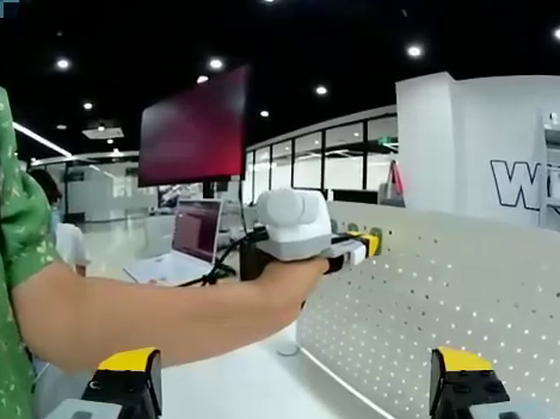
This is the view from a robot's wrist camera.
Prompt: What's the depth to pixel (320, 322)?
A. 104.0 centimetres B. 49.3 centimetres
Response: B

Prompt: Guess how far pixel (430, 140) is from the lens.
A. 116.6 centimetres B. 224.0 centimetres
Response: B

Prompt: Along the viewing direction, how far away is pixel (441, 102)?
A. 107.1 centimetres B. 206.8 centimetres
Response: B

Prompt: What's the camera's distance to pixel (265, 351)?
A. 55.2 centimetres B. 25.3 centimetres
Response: A

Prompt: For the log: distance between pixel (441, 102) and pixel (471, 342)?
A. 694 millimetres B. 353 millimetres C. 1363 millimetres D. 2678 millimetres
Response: D

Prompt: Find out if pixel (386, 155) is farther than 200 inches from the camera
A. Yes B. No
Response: B

